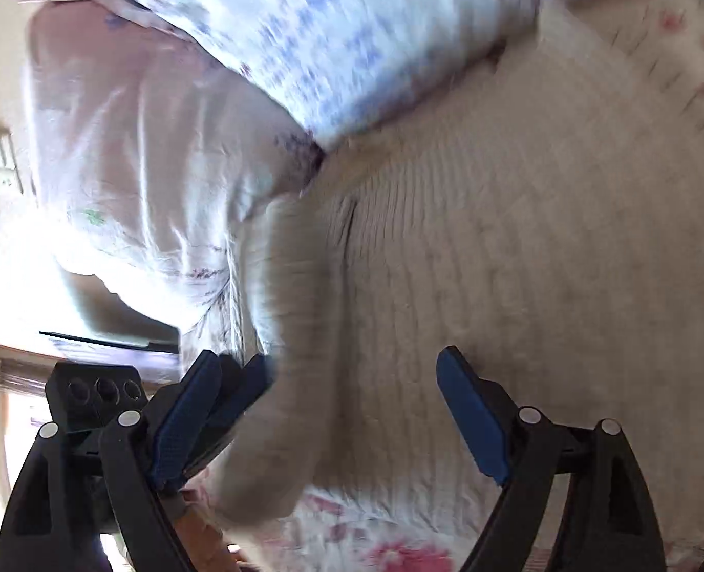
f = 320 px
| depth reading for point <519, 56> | 11 cm. |
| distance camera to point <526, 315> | 11 cm. |
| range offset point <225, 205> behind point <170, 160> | 4 cm. |
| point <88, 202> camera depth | 23 cm. |
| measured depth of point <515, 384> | 11 cm. |
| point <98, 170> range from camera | 21 cm. |
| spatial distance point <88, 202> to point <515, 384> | 37 cm. |
